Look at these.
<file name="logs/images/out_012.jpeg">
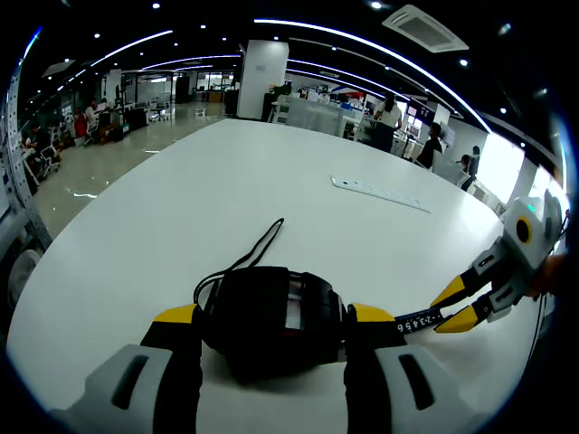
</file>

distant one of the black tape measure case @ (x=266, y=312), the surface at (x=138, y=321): The surface at (x=138, y=321)
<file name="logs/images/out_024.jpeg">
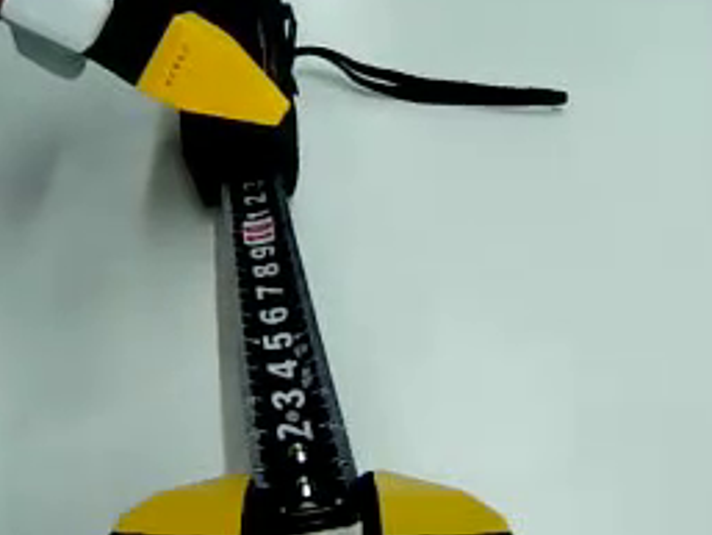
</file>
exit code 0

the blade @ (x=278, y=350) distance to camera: 143 millimeters
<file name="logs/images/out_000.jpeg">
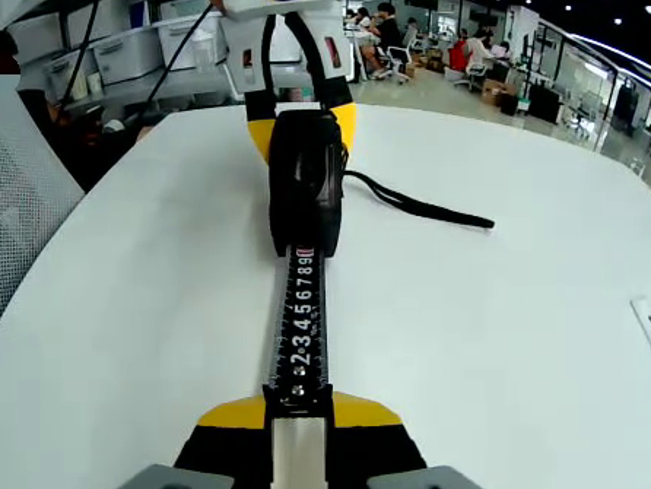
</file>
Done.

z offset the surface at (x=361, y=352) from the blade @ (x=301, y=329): 27 millimeters
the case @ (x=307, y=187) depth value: 177 millimeters
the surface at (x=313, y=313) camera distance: 144 millimeters
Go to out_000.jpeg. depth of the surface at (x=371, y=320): 179 millimeters
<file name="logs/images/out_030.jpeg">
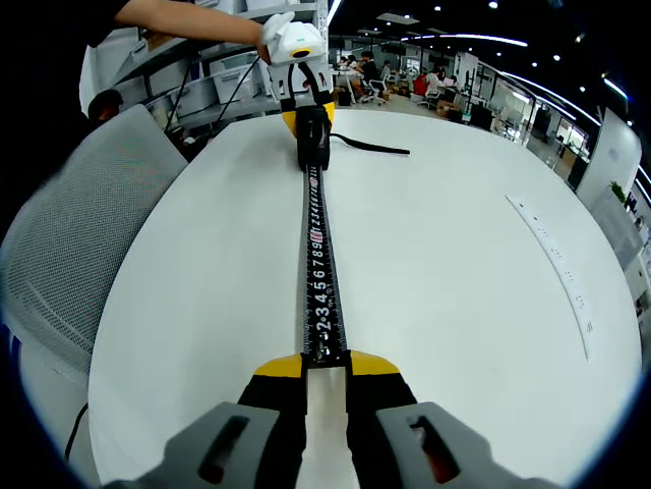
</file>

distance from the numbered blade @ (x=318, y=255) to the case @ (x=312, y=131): 175 millimeters
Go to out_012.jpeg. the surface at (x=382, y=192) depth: 410 millimeters
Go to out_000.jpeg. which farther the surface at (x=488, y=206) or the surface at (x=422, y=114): The surface at (x=422, y=114)
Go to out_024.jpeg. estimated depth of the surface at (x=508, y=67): 305 millimeters
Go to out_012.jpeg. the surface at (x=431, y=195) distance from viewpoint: 505 millimeters
